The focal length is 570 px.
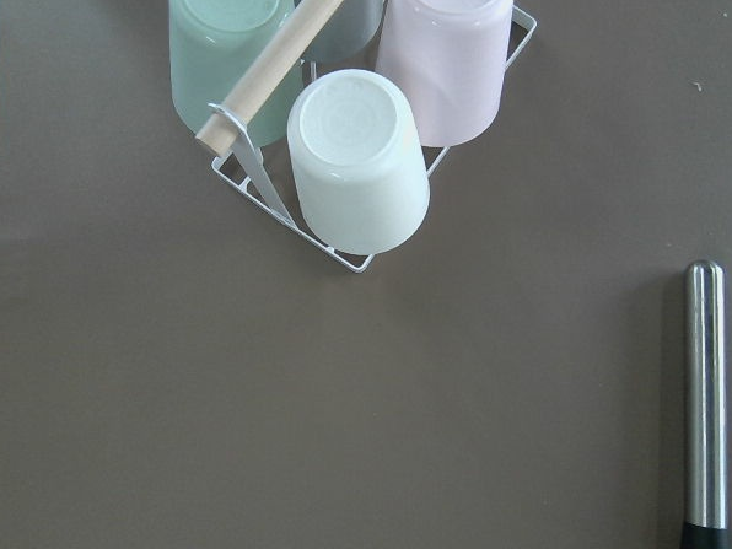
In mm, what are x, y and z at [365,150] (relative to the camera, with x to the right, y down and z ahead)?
(0, -54, 251)

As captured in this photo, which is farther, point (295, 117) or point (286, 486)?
point (286, 486)

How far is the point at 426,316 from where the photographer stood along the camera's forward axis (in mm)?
402

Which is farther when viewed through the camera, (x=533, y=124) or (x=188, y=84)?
(x=533, y=124)

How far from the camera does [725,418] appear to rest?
374mm

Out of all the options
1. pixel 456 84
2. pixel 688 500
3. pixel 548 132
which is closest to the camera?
pixel 456 84

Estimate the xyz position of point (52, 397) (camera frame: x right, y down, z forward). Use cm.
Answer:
(-21.9, 8.6, 39.6)

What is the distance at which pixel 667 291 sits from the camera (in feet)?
1.319

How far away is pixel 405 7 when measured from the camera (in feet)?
0.865

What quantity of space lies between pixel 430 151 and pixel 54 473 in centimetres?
34.6

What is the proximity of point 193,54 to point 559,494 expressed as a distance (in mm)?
346

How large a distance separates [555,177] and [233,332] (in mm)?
257

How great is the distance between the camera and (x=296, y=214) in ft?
1.355

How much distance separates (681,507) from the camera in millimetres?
379

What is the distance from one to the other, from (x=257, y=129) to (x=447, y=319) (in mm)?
185

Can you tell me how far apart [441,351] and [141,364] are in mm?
210

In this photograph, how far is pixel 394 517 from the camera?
380mm

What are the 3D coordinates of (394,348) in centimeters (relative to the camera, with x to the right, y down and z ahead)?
(2.0, 5.1, 39.8)

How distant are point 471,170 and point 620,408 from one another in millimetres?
196

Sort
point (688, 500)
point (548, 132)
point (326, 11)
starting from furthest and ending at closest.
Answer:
point (548, 132) → point (688, 500) → point (326, 11)

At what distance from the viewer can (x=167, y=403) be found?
1.294 feet

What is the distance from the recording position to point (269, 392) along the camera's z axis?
39.5cm

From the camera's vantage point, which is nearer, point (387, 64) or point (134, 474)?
point (387, 64)
